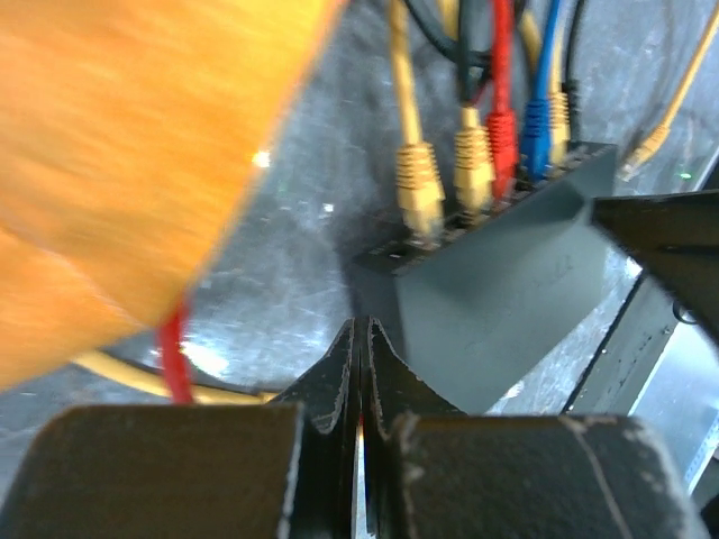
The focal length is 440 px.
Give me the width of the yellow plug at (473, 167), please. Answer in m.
I'd say 0.015 meters.
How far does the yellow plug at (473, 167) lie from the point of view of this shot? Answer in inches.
6.6 inches.
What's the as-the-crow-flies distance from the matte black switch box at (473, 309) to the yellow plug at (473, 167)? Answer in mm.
That's roughly 56 millimeters.
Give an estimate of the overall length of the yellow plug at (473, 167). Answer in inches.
It's 1.7 inches long.
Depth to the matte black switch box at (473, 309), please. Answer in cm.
The depth is 18.0 centimeters.
